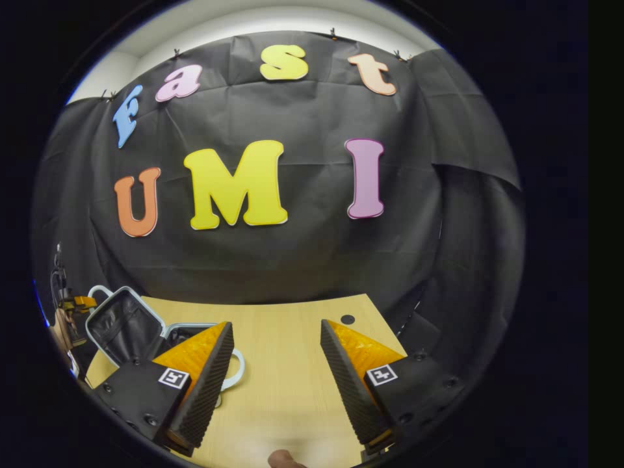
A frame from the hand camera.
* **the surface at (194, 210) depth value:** 670 mm
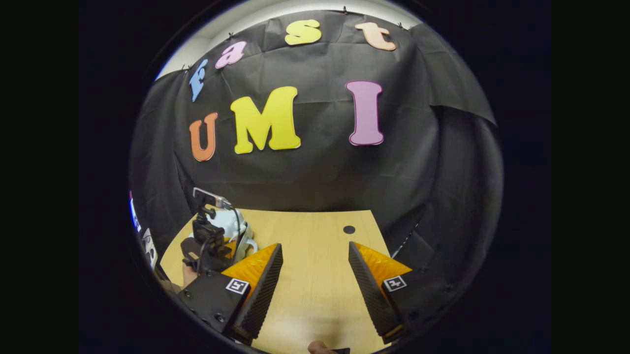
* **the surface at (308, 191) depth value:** 754 mm
